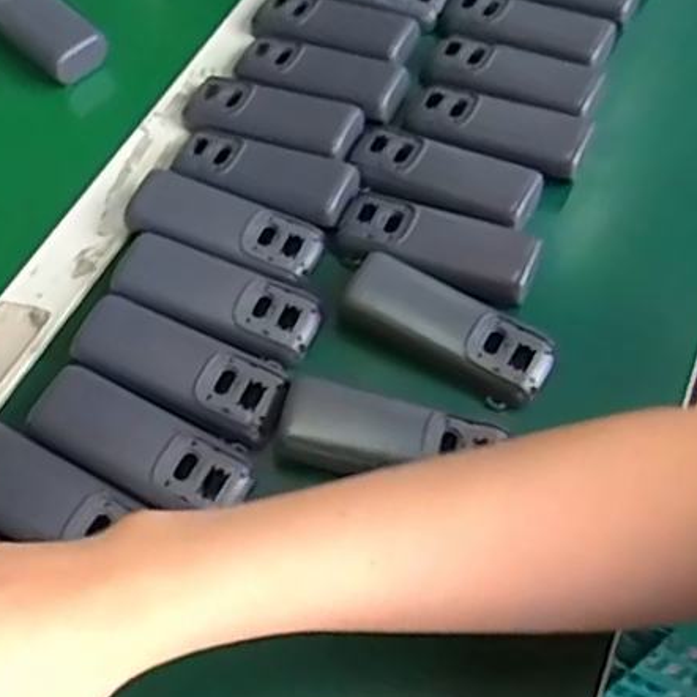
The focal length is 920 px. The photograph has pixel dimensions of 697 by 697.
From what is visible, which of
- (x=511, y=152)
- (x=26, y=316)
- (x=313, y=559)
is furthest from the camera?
(x=511, y=152)

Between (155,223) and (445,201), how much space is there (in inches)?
6.12

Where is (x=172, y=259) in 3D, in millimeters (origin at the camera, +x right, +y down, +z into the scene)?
(-92, -46, 471)

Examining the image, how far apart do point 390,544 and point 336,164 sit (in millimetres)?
260

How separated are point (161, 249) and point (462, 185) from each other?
0.166m

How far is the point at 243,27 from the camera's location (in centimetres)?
59.1

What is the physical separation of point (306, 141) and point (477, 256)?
0.121 meters

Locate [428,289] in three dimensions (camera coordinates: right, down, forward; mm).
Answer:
(40, -30, 471)

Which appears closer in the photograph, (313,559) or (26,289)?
(313,559)

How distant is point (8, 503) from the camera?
1.298 ft

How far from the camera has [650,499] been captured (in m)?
0.317

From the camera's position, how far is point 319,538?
30.4 cm

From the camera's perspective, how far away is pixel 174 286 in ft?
1.518

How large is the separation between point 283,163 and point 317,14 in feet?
0.417

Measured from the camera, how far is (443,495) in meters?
0.318

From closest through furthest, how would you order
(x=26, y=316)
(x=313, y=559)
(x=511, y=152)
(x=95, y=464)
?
(x=313, y=559)
(x=95, y=464)
(x=26, y=316)
(x=511, y=152)

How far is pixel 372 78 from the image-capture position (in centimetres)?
54.0

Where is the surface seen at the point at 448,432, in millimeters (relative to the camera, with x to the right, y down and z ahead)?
(45, 39, 423)

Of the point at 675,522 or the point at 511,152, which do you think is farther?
the point at 511,152

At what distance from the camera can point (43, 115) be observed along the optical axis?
56.4 cm

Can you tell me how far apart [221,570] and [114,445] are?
140 mm

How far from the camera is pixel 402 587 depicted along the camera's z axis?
0.311 meters

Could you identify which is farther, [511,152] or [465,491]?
[511,152]
